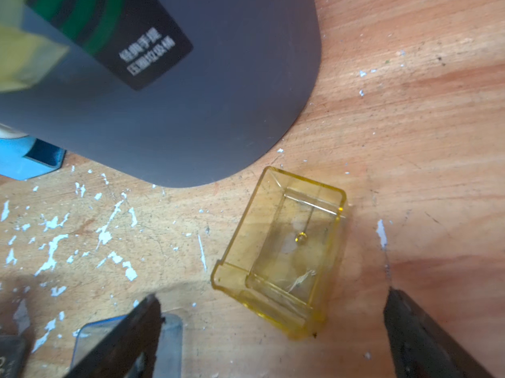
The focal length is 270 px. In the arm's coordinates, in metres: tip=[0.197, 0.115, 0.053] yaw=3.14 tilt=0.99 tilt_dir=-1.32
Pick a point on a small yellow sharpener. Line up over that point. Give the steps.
Small yellow sharpener: pixel (275, 270)
Going straight down, the gripper lands at: (308, 306)
Error right in the image ≈ -0.018 m
Error up in the image ≈ 0.016 m
Image right, in the arm's axes = (cos(yaw), sin(yaw)) = (cos(3.14), sin(3.14)) = (-1.000, 0.002)
Image up, in the arm's axes = (-sin(yaw), cos(yaw)) = (-0.002, -1.000)
Move = error right × image right + error up × image up = -0.018 × (-1.000, 0.002) + 0.016 × (-0.002, -1.000) = (0.018, -0.016) m
Goal = tip + move = (0.197, 0.115) + (0.018, -0.016) = (0.215, 0.099) m
Distance to move = √(0.018² + (-0.016)²) = 0.024 m
Lined up already (within 0.02 m)? 0.024 ≥ 0.02, so no
